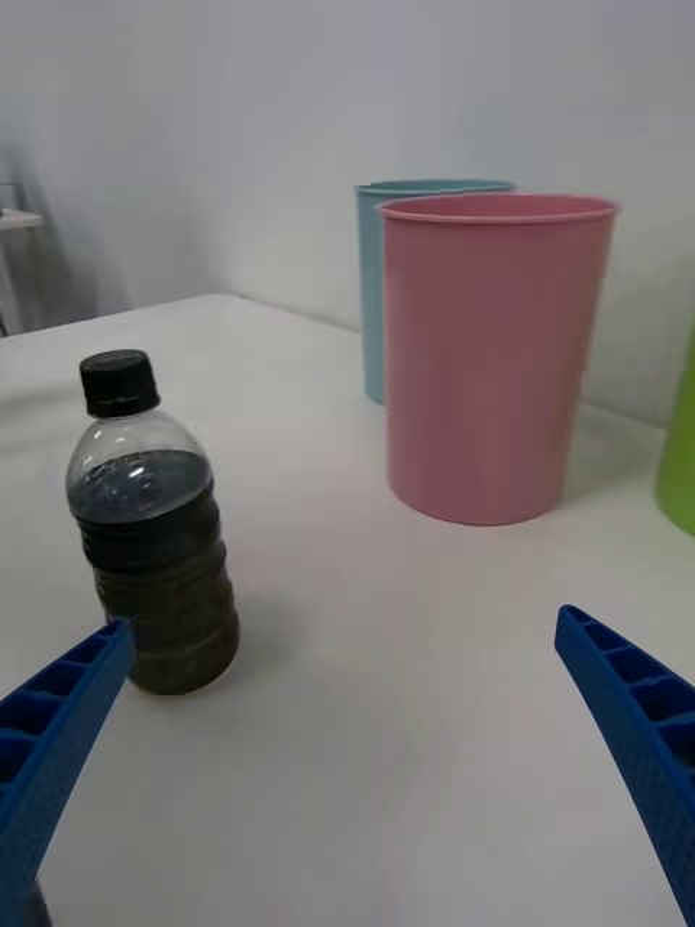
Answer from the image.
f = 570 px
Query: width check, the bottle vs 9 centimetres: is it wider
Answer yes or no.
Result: No.
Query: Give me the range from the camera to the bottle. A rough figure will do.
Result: About 26 centimetres.
